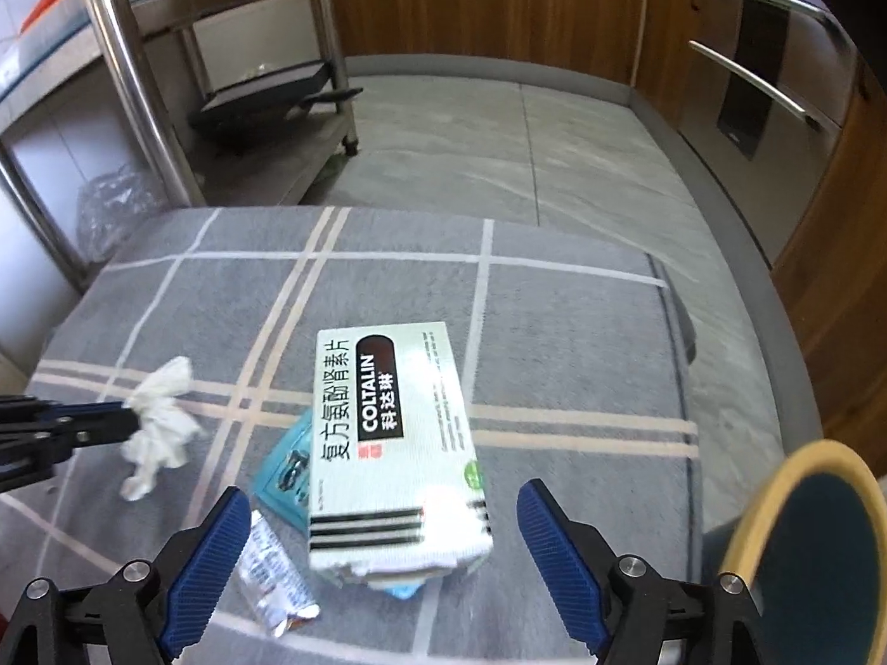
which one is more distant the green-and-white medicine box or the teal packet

the teal packet

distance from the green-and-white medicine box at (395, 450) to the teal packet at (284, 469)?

0.062 metres

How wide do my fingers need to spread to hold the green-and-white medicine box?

0.069 metres

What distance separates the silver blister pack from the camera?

0.157 metres

